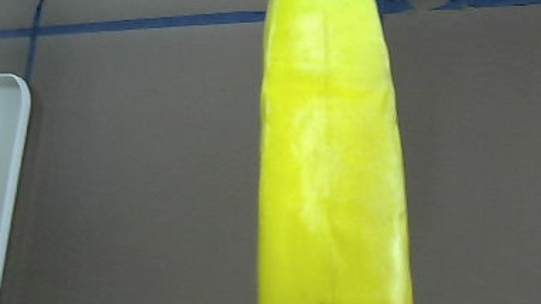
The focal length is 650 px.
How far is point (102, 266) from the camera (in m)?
0.565
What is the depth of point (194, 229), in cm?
51.8
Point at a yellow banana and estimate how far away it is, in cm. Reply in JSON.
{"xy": [335, 284], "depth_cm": 12.6}
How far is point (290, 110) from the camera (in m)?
0.140
